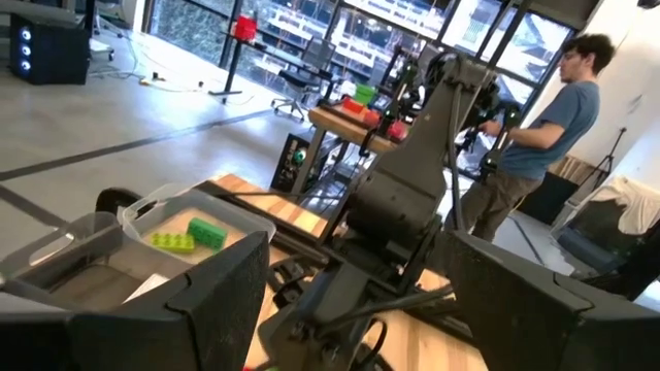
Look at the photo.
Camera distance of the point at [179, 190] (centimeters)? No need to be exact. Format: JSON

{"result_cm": 61}

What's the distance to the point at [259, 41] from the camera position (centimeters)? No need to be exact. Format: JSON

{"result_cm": 452}

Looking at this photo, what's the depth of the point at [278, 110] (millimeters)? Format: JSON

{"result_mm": 4659}

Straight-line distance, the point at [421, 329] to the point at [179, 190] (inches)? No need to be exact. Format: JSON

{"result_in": 20}

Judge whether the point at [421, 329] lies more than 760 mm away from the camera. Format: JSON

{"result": false}

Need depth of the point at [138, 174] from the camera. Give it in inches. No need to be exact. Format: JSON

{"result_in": 87}

